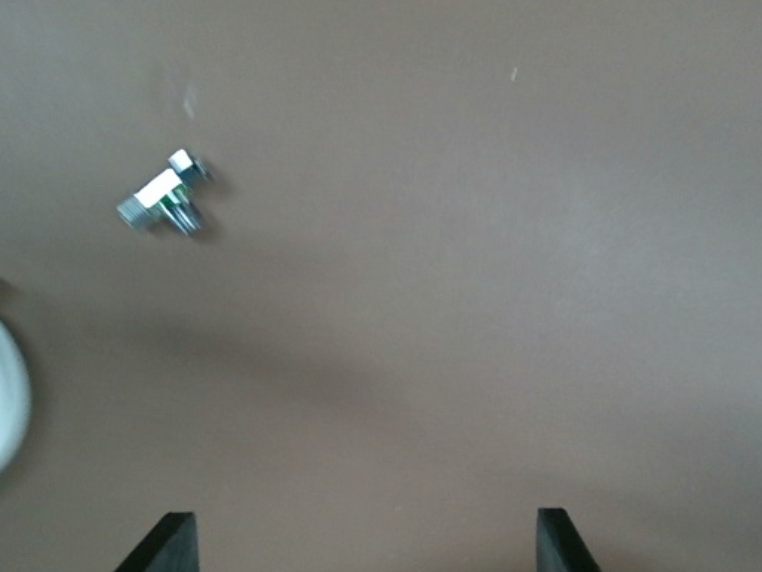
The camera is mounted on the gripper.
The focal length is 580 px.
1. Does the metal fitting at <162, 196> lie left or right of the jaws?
left
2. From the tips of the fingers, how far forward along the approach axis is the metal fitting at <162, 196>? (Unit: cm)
20.0
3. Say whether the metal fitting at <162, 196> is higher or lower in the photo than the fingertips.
higher
